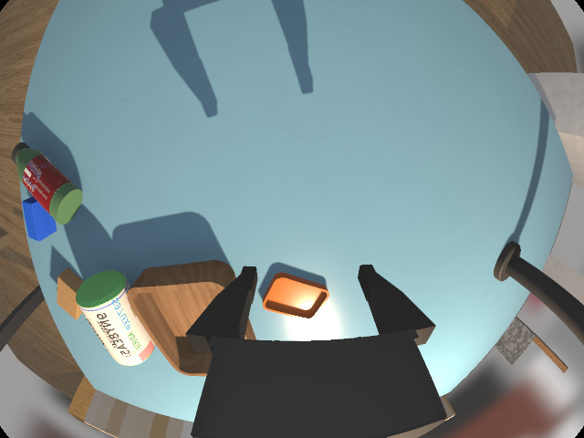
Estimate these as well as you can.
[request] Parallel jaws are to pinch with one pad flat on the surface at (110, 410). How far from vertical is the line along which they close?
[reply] 90°
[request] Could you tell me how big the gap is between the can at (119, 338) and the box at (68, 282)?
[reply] 0.03 meters
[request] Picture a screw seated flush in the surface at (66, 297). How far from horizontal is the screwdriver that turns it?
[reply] 90°
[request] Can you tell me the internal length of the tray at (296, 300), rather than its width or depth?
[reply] 0.07 meters
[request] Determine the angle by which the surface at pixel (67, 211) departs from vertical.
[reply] 0°
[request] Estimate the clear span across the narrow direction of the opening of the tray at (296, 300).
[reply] 0.05 meters
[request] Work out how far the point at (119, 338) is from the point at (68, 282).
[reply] 0.13 meters
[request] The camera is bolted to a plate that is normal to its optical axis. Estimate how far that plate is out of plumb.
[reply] 69°
